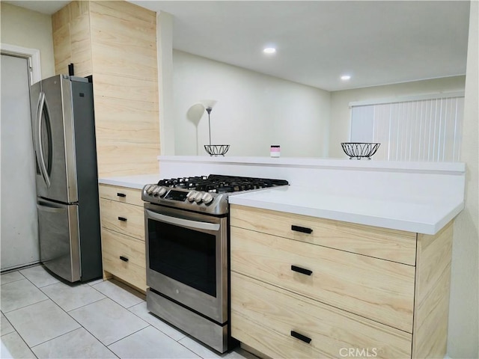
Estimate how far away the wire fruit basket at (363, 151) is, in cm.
196.5
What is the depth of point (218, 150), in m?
2.900
